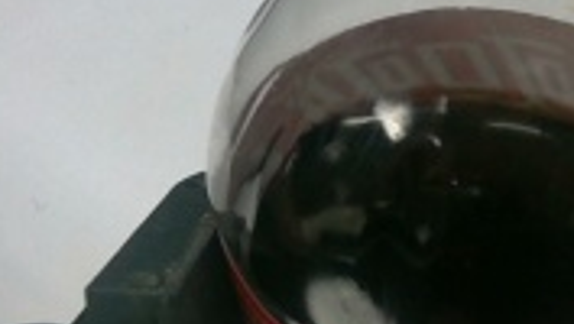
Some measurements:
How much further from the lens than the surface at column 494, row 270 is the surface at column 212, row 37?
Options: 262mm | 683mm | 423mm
262mm
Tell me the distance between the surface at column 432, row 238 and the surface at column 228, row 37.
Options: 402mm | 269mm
269mm
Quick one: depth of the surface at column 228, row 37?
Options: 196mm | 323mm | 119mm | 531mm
323mm
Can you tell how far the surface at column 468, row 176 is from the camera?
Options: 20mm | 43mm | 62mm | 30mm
62mm
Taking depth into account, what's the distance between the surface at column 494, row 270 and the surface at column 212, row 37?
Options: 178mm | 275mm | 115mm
275mm
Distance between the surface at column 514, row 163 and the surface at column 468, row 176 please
4mm
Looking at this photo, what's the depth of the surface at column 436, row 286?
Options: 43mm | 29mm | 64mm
64mm
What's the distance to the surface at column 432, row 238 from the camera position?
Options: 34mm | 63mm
63mm
